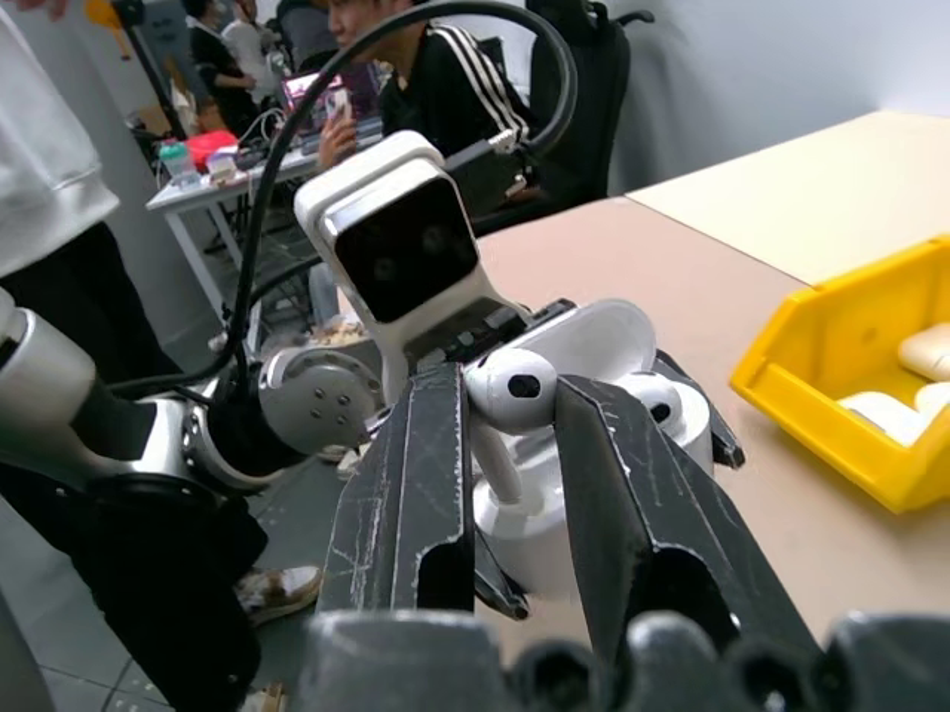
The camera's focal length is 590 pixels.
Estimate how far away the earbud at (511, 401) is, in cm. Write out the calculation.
Physical span ≈ 1.5 cm
Endpoints: (511, 349), (511, 433)
Apparent span = 433 - 349 = 84 px
Distance = focal length × physical span / apparent span = 590 × 1.5 / 84 = 10.5 cm
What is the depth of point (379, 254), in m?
0.174
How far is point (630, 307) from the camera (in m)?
0.166
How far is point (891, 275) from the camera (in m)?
0.331
